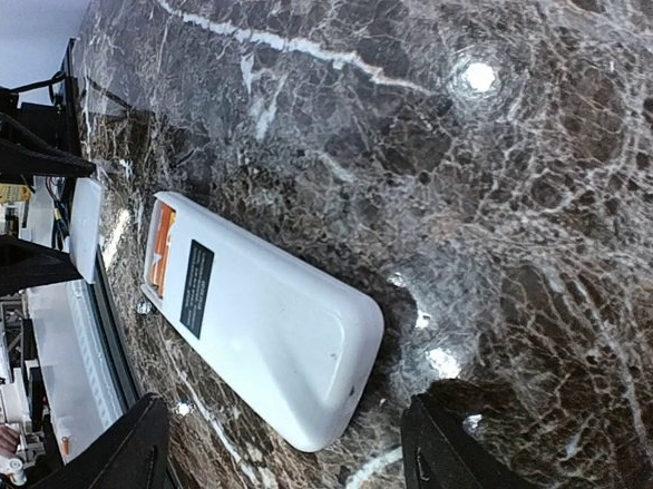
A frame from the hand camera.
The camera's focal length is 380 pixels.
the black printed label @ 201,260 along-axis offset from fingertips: 6.0 centimetres.
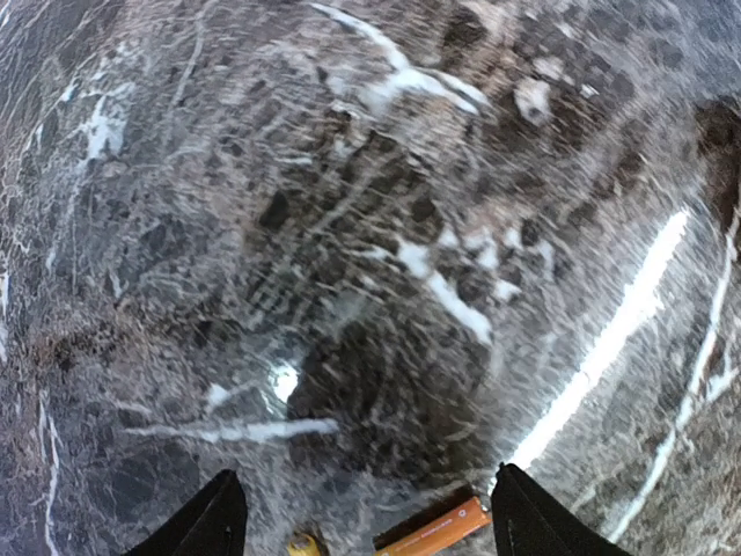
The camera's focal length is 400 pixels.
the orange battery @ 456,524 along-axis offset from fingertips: 0.7 centimetres.
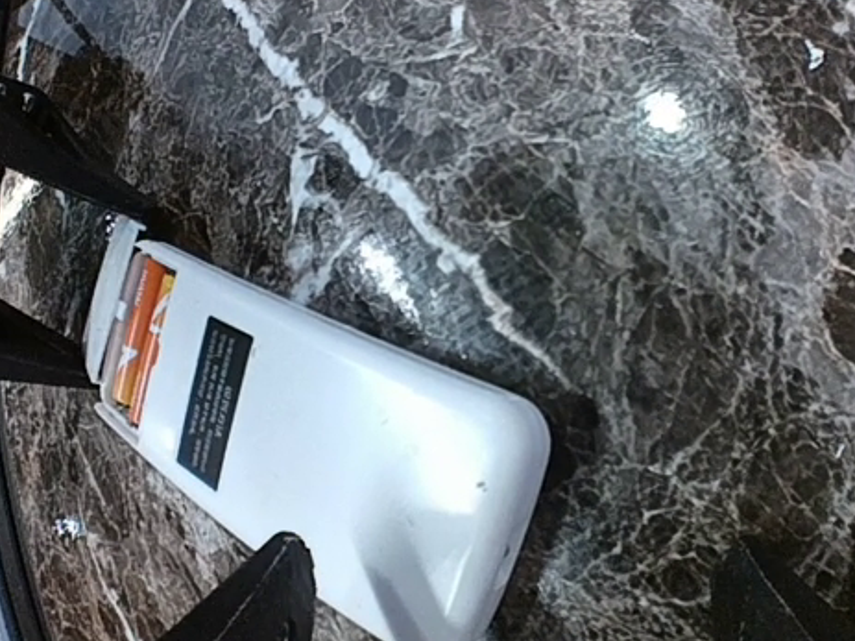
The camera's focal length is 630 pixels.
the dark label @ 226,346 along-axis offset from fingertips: 4.6 centimetres.
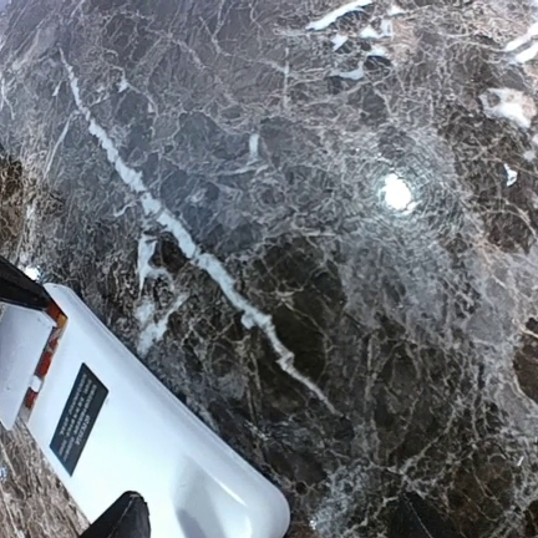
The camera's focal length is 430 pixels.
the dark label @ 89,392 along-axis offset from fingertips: 4.0 centimetres.
